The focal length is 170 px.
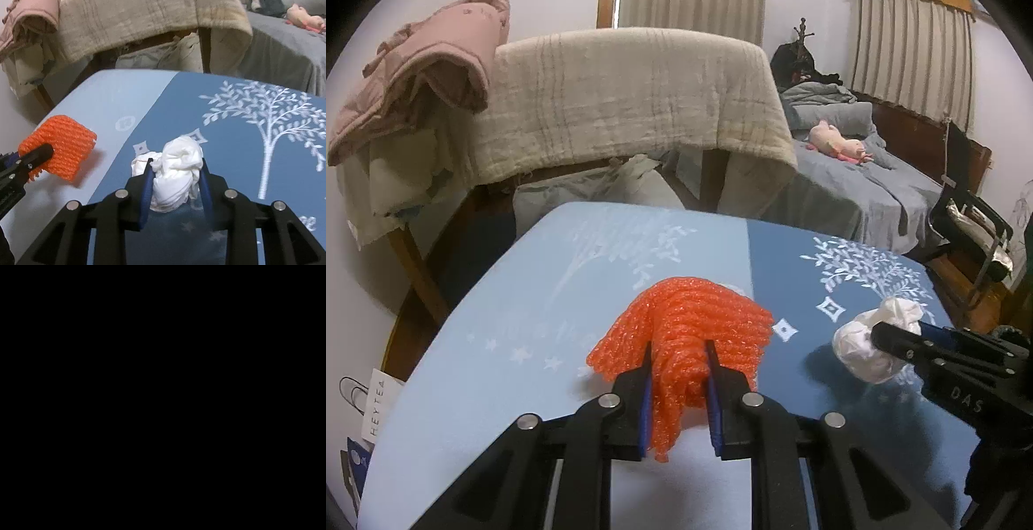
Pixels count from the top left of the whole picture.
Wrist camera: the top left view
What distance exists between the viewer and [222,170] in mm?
158

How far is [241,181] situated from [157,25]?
512 millimetres

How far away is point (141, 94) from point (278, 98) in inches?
8.92

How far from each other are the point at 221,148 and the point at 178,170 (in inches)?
3.31

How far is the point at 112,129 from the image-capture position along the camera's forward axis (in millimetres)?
236

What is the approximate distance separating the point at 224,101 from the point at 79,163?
207mm

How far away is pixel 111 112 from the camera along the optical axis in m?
0.267

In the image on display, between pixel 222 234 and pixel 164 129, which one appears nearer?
pixel 222 234

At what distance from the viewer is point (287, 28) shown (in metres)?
0.559

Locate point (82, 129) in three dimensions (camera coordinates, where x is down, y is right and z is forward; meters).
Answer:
(-0.002, -0.089, 0.165)

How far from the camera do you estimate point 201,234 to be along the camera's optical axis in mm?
121

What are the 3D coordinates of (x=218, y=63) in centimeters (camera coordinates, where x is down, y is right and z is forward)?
(-25.3, 20.1, 54.3)

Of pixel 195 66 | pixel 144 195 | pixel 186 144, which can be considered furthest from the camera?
pixel 195 66

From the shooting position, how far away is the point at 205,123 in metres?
0.205

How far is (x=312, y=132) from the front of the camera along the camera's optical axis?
0.147 m

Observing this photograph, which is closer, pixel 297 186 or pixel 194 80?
pixel 297 186

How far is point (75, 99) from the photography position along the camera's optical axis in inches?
13.46
